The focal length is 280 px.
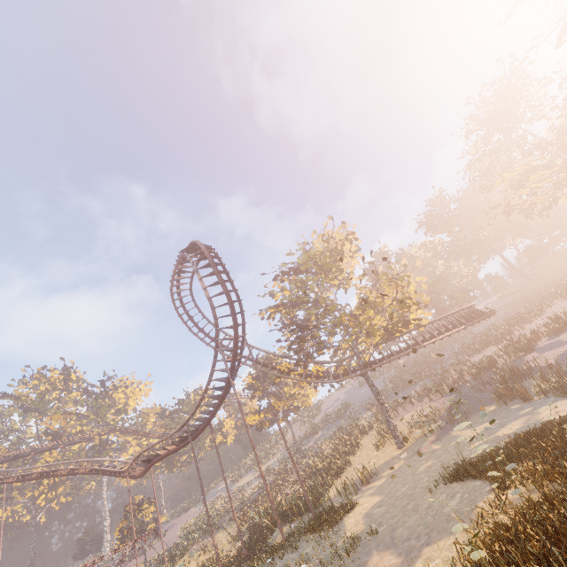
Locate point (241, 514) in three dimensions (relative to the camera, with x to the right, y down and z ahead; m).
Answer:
(-4.74, 26.00, 31.94)

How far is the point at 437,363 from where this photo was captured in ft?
142

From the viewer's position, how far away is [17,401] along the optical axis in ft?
195

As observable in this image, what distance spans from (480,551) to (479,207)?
294ft

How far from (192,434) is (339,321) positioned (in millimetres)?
15004

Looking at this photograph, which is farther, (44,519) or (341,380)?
(44,519)

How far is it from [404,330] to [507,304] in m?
43.1

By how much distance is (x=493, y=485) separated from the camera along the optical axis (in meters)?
7.68

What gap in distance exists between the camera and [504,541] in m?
5.30

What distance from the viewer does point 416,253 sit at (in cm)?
7062

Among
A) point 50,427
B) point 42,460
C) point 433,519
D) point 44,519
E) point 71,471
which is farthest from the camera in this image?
point 44,519

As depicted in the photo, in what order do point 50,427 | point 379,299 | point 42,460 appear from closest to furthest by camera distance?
point 379,299 < point 42,460 < point 50,427

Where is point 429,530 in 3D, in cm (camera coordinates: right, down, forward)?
(459, 778, 894)

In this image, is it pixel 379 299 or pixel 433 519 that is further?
pixel 379 299

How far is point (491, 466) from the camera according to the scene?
9.42 m

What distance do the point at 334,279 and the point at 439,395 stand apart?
643 inches

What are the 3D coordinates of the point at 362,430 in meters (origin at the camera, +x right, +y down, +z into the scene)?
(9.64, 17.83, 34.47)

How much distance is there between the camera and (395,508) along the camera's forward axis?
479 inches

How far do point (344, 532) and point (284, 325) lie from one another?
20.4 meters

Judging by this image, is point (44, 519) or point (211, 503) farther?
point (44, 519)

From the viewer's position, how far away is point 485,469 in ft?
34.2

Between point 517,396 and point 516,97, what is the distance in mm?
37066

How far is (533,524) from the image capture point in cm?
588
